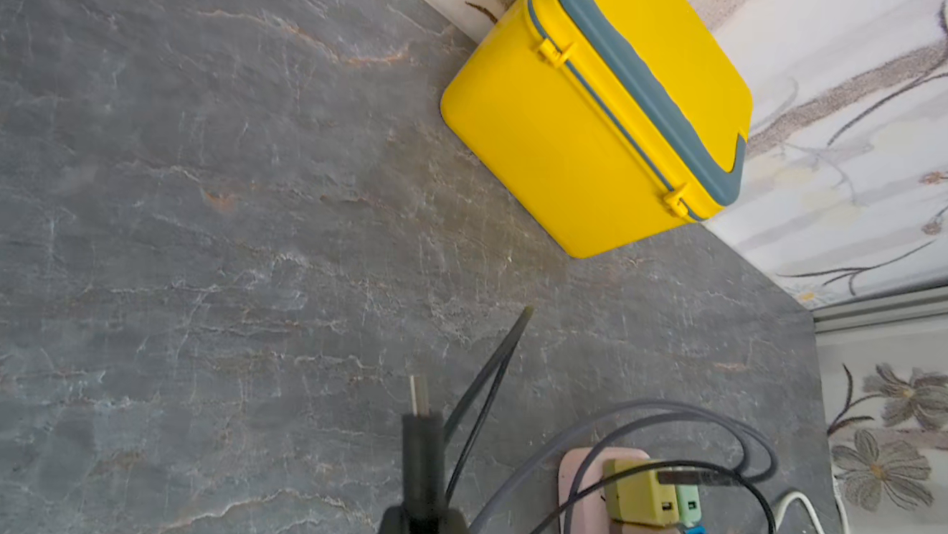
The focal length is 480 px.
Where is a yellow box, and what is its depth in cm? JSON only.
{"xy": [596, 100], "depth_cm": 33.8}
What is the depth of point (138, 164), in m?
0.286
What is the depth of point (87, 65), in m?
0.284
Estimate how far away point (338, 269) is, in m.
0.338
